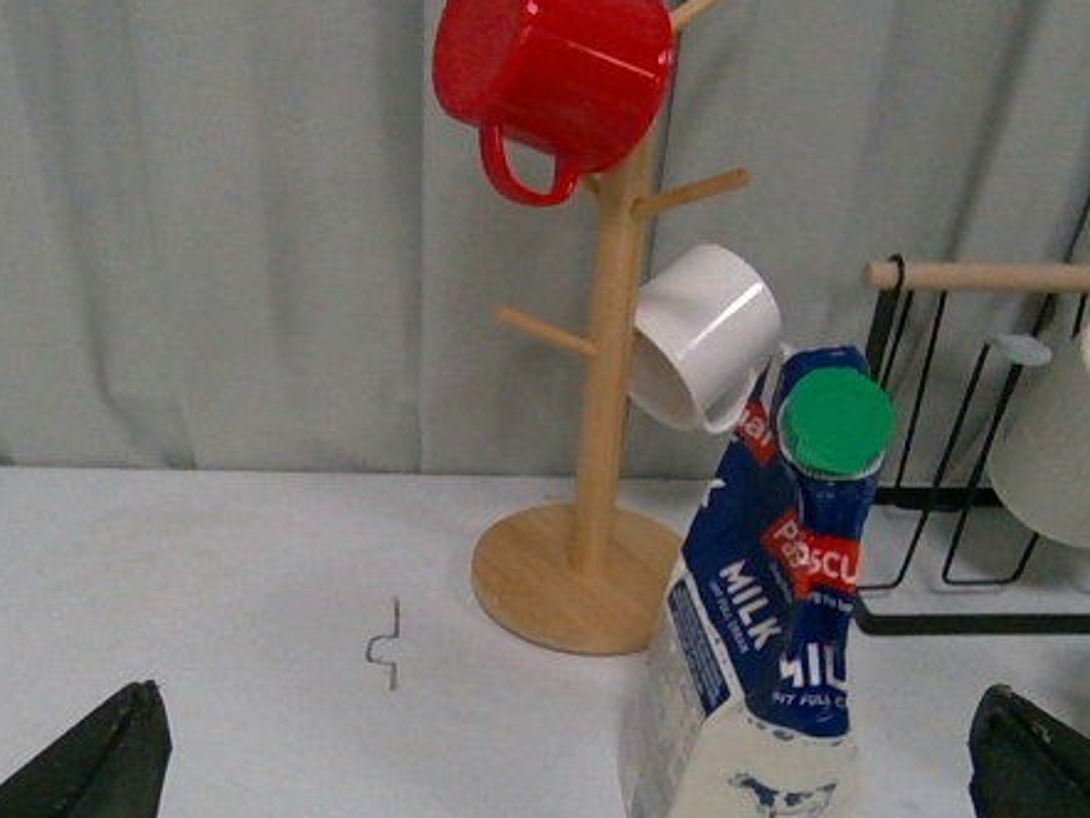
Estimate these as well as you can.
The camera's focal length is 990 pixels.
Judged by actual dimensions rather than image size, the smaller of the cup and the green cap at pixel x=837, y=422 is the green cap.
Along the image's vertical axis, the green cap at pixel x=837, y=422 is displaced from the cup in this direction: down.
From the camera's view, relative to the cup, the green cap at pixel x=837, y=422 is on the right.
